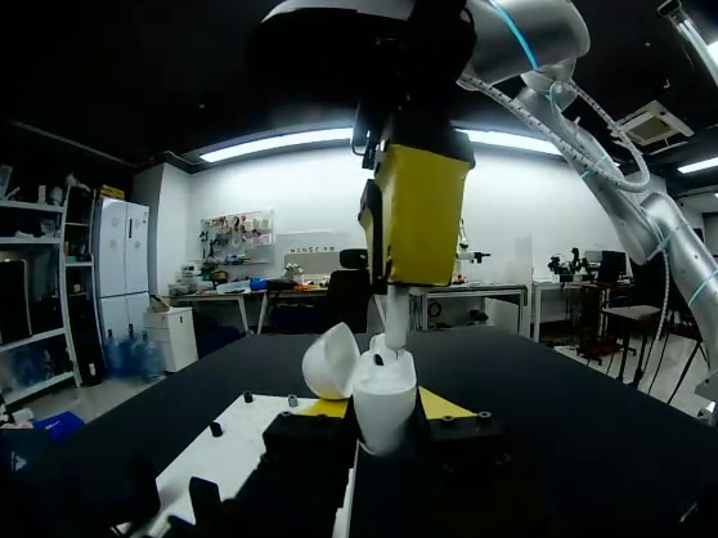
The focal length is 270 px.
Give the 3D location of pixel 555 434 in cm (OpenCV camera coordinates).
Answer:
(18.2, 15.6, 17.0)

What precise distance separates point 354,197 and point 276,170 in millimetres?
1148

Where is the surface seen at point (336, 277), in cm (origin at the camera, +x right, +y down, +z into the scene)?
(-17.2, 6.3, 206.8)

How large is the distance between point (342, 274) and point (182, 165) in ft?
10.429

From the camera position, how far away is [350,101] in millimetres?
2748

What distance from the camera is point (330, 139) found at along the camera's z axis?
2.882 m

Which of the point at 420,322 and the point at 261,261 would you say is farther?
the point at 261,261

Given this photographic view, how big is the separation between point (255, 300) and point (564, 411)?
3183 mm

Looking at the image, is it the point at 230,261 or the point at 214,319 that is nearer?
the point at 214,319

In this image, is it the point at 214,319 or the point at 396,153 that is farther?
the point at 214,319

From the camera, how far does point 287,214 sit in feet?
10.647

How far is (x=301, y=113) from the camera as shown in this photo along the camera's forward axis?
278.7 centimetres

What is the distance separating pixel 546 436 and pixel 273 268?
3269mm

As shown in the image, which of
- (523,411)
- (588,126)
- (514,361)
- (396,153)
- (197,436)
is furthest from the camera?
(588,126)

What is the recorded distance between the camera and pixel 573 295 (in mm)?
2695

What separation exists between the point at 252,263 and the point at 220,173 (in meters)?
1.497

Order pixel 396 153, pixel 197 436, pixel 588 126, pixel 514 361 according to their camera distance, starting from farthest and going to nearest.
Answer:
pixel 588 126
pixel 514 361
pixel 197 436
pixel 396 153

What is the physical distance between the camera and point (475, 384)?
1.049 ft

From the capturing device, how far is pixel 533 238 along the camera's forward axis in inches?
114.14

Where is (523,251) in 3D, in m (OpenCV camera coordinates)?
(1.739, -0.213, 2.524)

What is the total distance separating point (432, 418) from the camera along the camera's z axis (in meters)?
0.080

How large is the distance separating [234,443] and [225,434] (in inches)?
0.80

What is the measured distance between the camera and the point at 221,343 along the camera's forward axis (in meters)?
2.608
